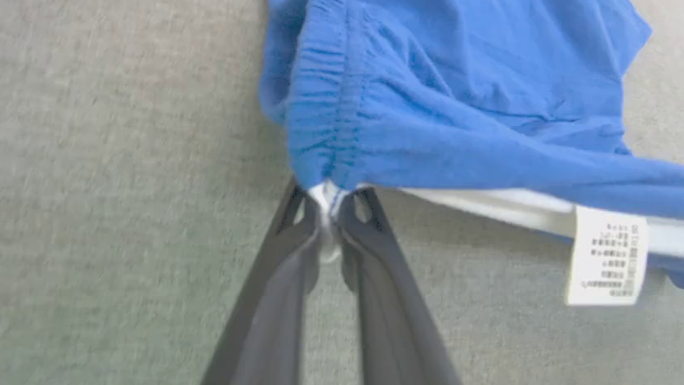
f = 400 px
Quick one: the point at (346,364) nearer the lens than the point at (147,144)? Answer yes or no.
Answer:
No.
Taking the point at (530,185) as the reference, how far behind it is the point at (342,349) in depth in inches?
Answer:
1.3in.
Find the distance between the point at (346,364) and the point at (279,16). Use inches.
Answer:
5.4in.
